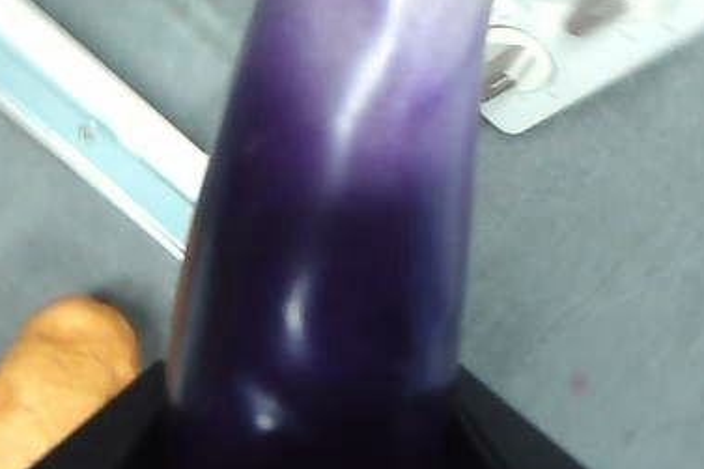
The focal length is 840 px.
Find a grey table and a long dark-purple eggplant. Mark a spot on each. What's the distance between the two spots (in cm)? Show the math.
Grey table: at (693, 298), depth ~ 46.7 cm
Long dark-purple eggplant: at (338, 227), depth ~ 8.1 cm
Gap across the image ~ 22.3 cm
Depth gap = 46.7 - 8.1 = 38.6 cm
Distance = sqrt(gap across the image**2 + depth gap**2) = sqrt(22.3**2 + 38.6**2) = 44.6 cm
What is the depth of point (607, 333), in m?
0.447
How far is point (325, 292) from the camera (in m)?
0.081
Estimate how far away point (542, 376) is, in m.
0.430
